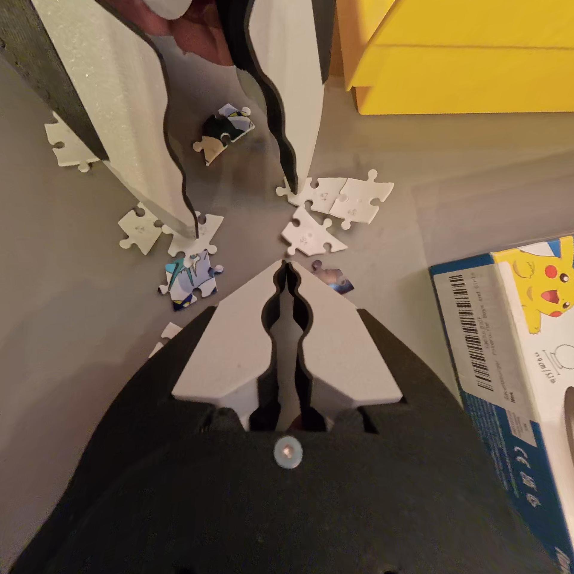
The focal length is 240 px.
Query: What distance separates the yellow box at (465, 56) from the camera? Measure in cm.
Result: about 12.4 centimetres
Query: What is the direct line distance between the puzzle box at (528, 357) and the yellow box at (465, 56)? Measure in cm.
Result: about 15.4 centimetres
Query: What's the z-distance of the point at (244, 296) from the camera? Measure in cm.
Result: about 10.2 centimetres
Query: How far away does the puzzle box at (528, 357) sit from the point where this was shot? Measure in cm.
Result: about 11.4 centimetres
Query: closest to cam between the point at (277, 5) and the point at (500, 37)?
Result: the point at (277, 5)
